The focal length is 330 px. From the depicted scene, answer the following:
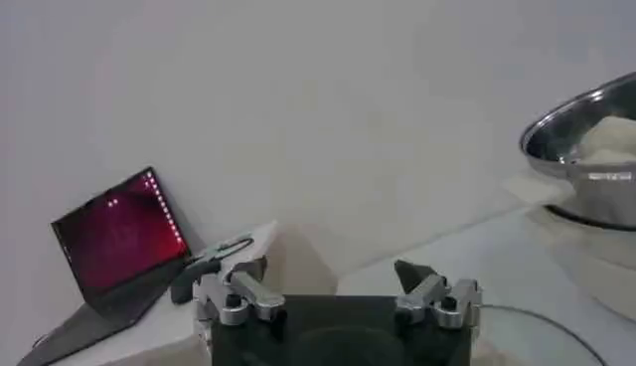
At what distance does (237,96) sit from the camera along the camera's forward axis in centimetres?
72.7

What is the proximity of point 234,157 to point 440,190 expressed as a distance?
1.551 ft

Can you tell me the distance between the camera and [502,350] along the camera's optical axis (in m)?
0.43

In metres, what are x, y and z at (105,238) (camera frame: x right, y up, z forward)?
(-0.573, -0.137, 0.876)

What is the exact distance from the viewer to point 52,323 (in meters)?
1.06

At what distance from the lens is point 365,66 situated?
25.86 inches

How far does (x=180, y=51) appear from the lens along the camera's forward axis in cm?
72.4

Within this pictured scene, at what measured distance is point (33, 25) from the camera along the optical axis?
774 mm

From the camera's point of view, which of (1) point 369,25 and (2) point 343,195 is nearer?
(1) point 369,25

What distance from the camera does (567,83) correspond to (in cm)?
60.1

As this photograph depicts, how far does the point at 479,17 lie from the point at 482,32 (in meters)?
0.03

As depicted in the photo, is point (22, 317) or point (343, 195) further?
point (22, 317)

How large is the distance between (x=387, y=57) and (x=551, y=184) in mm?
399

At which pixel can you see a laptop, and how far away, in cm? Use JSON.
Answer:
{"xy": [120, 240], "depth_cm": 86.6}

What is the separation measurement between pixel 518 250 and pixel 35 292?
1.35 metres

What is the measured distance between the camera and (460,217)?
28.17 inches

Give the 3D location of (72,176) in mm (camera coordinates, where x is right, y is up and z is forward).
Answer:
(-665, 29, 876)

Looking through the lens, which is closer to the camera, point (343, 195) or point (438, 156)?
point (438, 156)
